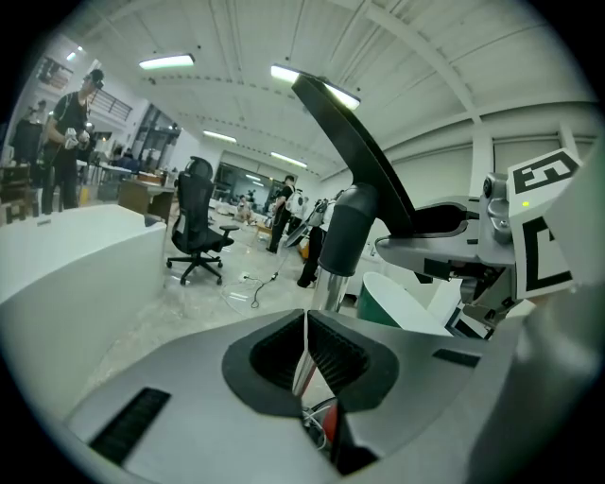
Operator: Compute the depth of the silver wand seen at (329, 289) in camera coordinates. Answer in a sentence.
Robot: The range from the camera to the silver wand seen at (329, 289) is 0.13 m.
Operator: What's farther from the viewpoint: the point at (355, 161) or the point at (246, 285)? Answer in a sentence.
Robot: From the camera's viewpoint, the farther of the point at (355, 161) and the point at (246, 285) is the point at (246, 285).
Operator: how far past the point at (216, 271) is the point at (371, 268), depth-wise
Answer in a sentence.
Robot: Along the optical axis, the point at (371, 268) is offset behind the point at (216, 271) by 0.47 m.
Operator: What is the Euclidean distance between the point at (371, 268) and the silver wand seen at (329, 289)? Answer in a sentence.
Robot: The 3D distance between the point at (371, 268) and the silver wand seen at (329, 289) comes to 1.93 m.
Operator: Is the point at (285, 121) further back in the scene than the point at (234, 222)?
Robot: no
Operator: Tell me the distance from the camera to the point at (431, 171). Answer in a sentence.
Robot: The range from the camera to the point at (431, 171) is 1.51 m.
